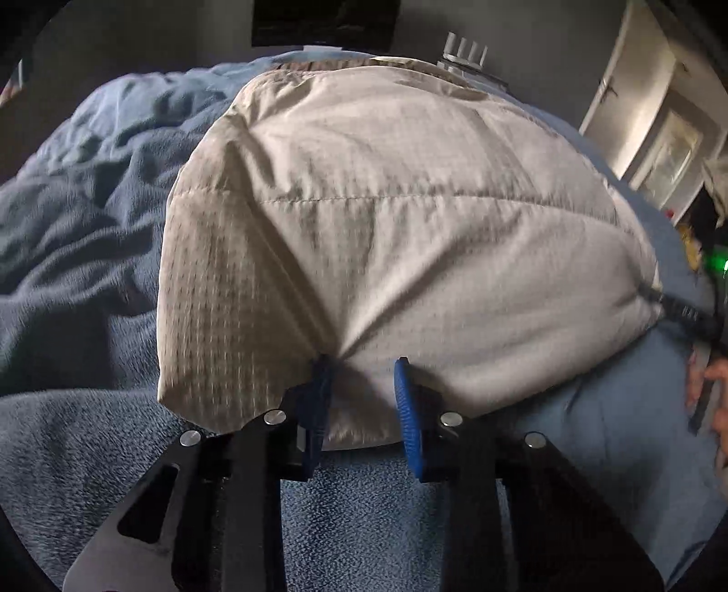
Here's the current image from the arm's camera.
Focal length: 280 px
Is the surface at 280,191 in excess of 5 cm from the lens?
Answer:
Yes
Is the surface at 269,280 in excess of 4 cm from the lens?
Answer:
Yes
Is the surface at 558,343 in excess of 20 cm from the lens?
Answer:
No
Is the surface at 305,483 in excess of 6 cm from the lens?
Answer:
Yes
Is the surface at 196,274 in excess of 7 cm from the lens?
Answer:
Yes
